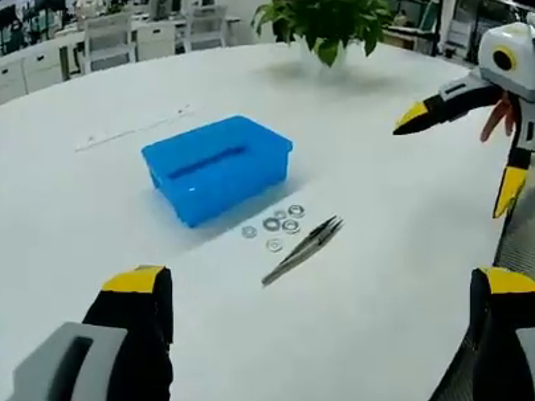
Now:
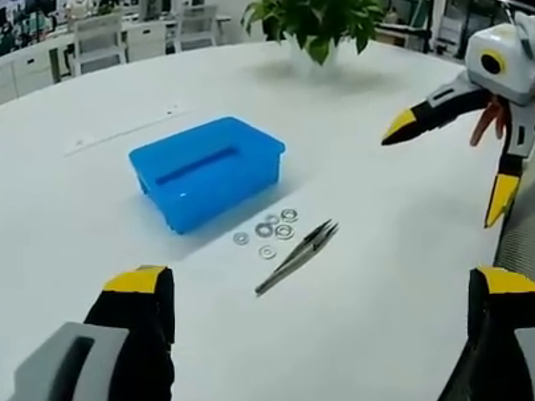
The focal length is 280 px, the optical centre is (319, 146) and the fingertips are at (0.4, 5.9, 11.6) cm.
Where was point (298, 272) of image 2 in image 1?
[303, 265]
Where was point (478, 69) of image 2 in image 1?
[490, 65]
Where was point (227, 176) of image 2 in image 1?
[236, 173]
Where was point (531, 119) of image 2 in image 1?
out of view
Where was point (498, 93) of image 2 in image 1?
[509, 89]
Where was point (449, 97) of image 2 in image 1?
[461, 91]
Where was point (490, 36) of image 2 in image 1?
[502, 33]
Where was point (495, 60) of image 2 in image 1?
[507, 56]
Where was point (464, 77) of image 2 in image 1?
[475, 74]
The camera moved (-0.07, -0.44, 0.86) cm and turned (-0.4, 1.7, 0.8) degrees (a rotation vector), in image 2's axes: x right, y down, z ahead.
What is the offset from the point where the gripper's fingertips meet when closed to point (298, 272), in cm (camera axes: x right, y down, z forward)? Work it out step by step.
Same point in image 1: (303, 265)
Lens distortion: small
Without the rotation = (303, 265) rotated by (0.4, -1.7, -0.8) degrees = (296, 263)
Shift in y = 263 - 272 = -9 px, too small to triangulate
Estimated depth ~ 24.4 cm
Right of the camera ~ -2.0 cm
Down from the camera ~ 11.9 cm
Offset = (right, down, depth) - fingertips = (-2.0, 11.9, 24.4) - (0.4, 5.9, 11.6) = (-2.4, 6.0, 12.8) cm
Is that point where the fingertips would close? no
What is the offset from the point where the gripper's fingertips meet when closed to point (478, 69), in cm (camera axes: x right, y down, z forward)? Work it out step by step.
Same point in image 1: (490, 65)
Lens distortion: too large to triangulate
Estimated depth ~ 23.9 cm
Right of the camera ~ 15.8 cm
Down from the camera ~ -7.7 cm
Offset = (right, down, depth) - fingertips = (15.8, -7.7, 23.9) - (0.4, 5.9, 11.6) = (15.4, -13.6, 12.3) cm
Is that point where the fingertips would close? no
